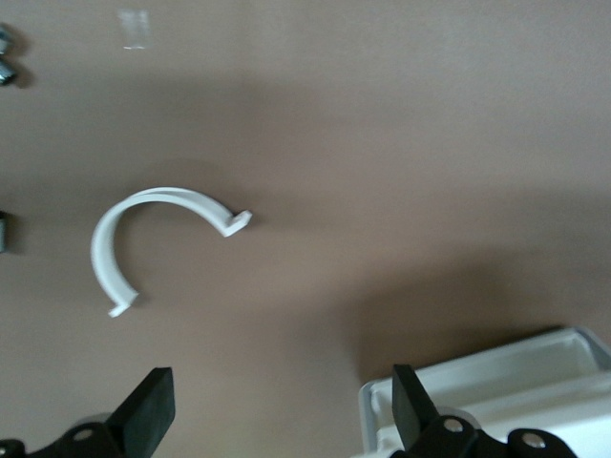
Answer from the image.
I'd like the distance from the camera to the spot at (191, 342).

45.9 centimeters

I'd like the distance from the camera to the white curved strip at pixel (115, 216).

37.4 centimeters

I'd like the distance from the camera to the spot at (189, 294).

43.0 centimeters

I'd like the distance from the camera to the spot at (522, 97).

33.7 centimeters

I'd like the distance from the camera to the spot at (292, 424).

51.9 centimeters

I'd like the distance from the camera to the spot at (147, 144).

35.9 centimeters

